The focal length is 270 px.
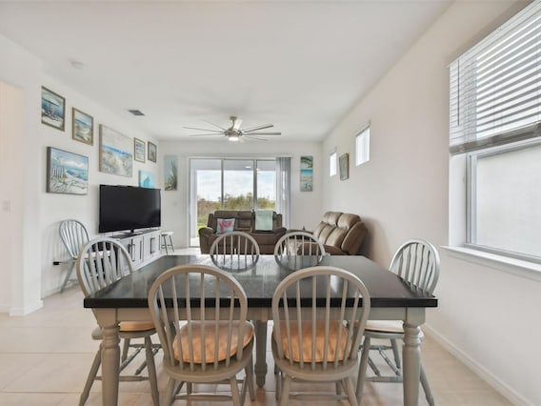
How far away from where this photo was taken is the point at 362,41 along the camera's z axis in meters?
2.60

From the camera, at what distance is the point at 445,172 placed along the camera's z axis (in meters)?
2.19

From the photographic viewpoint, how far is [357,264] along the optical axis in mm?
1897

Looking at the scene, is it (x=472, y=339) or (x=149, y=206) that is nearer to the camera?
(x=472, y=339)

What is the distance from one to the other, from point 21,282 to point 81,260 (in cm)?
212

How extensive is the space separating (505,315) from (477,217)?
2.34 ft

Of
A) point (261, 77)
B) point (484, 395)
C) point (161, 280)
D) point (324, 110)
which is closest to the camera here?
point (161, 280)

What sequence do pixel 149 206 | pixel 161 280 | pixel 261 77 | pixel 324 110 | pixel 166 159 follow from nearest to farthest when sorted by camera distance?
pixel 161 280 → pixel 261 77 → pixel 324 110 → pixel 149 206 → pixel 166 159

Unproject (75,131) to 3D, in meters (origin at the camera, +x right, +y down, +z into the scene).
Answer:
(-2.76, -1.02, 3.91)

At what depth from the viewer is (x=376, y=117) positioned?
3.61m

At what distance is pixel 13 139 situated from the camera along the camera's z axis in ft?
9.56

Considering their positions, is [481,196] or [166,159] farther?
[166,159]

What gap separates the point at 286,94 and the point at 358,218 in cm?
208

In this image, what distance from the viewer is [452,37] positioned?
2.12 m

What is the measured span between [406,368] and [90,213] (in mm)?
4596

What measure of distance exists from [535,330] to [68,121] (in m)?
5.14

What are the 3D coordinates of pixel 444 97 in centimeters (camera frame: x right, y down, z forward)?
(142, -86, 222)

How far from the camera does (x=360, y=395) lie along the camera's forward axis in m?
1.58

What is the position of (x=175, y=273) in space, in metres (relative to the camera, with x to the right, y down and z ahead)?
(-0.40, 0.29, 1.14)

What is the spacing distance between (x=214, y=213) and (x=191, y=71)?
3380 millimetres

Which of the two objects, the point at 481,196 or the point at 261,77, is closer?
the point at 481,196

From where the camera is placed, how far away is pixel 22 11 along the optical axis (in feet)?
7.47

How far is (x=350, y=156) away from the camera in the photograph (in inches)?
190
